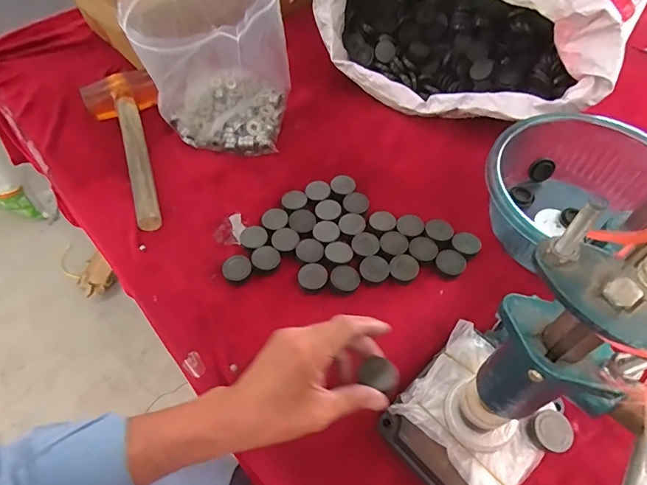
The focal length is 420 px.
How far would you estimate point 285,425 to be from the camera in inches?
12.49

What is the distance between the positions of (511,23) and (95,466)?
0.758 metres

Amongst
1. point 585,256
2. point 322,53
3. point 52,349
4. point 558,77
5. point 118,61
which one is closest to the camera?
point 585,256

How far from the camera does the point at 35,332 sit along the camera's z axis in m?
1.262

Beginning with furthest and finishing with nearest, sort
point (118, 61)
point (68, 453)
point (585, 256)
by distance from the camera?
point (118, 61) → point (68, 453) → point (585, 256)

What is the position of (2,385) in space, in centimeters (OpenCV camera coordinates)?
(-90.6, 40.3, 117.9)

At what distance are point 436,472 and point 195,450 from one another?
0.199m

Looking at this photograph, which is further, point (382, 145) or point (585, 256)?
point (382, 145)

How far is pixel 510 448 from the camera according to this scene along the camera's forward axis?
13.89 inches

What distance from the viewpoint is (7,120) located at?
2.249 feet

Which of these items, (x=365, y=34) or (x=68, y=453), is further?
(x=365, y=34)

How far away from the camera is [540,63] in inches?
24.02

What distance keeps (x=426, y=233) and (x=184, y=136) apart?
368 mm

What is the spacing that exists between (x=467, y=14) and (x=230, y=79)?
15.28 inches

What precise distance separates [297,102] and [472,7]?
0.314 metres

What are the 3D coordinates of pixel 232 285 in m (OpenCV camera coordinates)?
(-0.105, 0.050, 0.483)

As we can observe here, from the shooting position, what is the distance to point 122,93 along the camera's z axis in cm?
62.1

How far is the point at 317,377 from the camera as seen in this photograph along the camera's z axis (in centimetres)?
32.1

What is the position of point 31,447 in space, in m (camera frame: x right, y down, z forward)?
(-0.228, 0.160, 0.326)

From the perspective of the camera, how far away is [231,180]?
1.851 feet

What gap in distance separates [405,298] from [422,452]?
0.528ft

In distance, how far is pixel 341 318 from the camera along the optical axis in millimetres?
341

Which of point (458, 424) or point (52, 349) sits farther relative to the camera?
point (52, 349)
